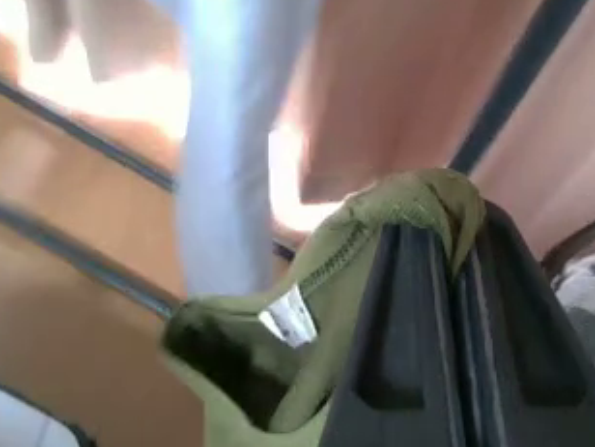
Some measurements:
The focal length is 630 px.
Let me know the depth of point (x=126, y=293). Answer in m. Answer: about 0.809 m
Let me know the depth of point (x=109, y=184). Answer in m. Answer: about 0.869 m
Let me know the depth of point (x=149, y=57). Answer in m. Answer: about 0.862 m
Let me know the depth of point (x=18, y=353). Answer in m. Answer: about 0.771 m
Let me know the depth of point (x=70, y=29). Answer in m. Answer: about 0.923 m
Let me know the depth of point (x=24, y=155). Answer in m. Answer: about 0.876 m
